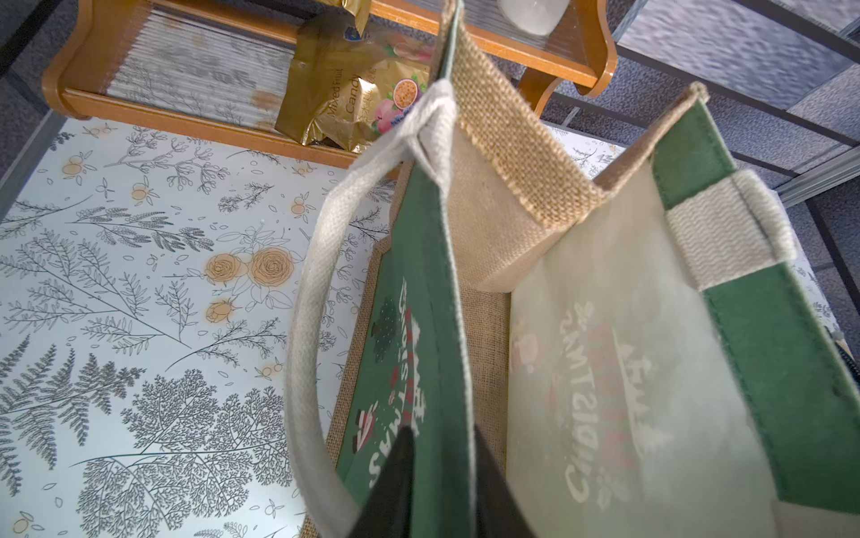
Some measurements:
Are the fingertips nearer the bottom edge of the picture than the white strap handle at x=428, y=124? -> Yes
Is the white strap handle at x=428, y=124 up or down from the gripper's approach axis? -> Up
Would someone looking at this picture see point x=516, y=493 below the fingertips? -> Yes
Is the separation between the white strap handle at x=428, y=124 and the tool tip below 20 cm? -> Yes
